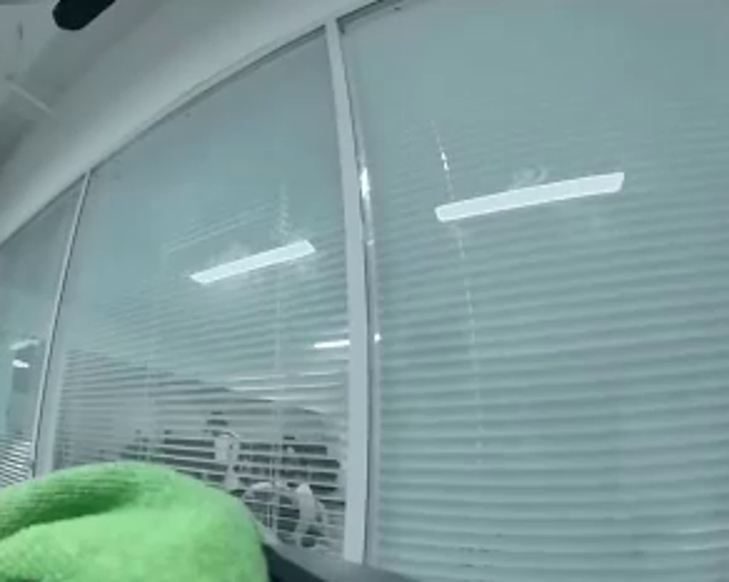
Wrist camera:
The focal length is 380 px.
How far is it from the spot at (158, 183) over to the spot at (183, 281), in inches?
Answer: Roughly 16.1 inches
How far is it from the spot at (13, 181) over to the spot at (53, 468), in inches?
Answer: Roughly 84.6 inches
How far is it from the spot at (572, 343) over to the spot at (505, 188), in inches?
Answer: Roughly 10.5 inches
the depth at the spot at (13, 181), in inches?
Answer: Roughly 70.8 inches
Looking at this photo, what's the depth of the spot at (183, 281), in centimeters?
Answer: Roughly 85.3 centimeters
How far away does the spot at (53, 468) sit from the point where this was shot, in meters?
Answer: Roughly 0.803 meters
